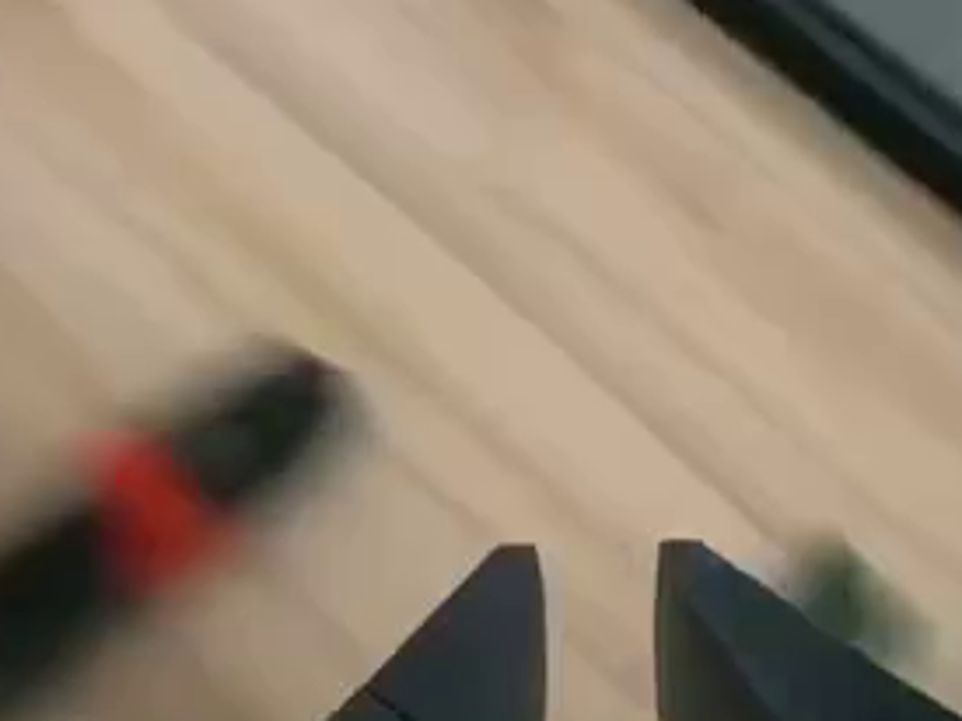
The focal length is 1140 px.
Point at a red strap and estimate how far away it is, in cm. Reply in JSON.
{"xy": [162, 523], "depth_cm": 23.0}
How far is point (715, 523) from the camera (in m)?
0.28
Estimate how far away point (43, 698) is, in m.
0.23
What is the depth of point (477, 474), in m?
0.27
